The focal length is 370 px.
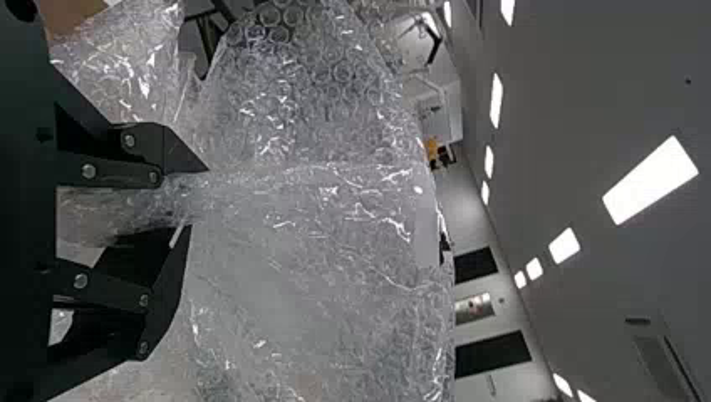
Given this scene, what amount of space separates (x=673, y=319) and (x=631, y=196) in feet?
3.225

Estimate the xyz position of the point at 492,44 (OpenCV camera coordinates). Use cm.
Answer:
(176.4, -208.4, 485.2)

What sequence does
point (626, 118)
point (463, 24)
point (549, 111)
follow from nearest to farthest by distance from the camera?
1. point (626, 118)
2. point (549, 111)
3. point (463, 24)

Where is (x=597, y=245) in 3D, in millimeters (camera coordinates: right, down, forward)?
(2378, 461, 3621)

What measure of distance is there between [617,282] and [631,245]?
57.8 centimetres

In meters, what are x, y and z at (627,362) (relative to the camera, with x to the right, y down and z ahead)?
(2.735, 1.672, 3.689)

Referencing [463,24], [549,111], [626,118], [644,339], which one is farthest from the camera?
[463,24]

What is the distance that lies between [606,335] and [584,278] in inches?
25.46

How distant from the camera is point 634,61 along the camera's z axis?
94.92 inches

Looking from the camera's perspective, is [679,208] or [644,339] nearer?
[679,208]

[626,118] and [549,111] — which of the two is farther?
[549,111]

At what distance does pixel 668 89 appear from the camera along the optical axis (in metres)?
2.198

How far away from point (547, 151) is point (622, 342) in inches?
84.38

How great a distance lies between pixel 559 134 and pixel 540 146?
534mm

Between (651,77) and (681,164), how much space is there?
1.922ft

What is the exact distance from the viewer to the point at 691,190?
2.230 m

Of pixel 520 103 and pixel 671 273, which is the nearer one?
pixel 671 273

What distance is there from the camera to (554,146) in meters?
3.985

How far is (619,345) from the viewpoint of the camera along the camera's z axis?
377.9cm

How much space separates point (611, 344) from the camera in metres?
3.978

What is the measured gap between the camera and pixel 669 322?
281.8 centimetres

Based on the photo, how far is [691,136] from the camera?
2120 millimetres

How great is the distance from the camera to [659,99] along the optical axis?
2.291 meters
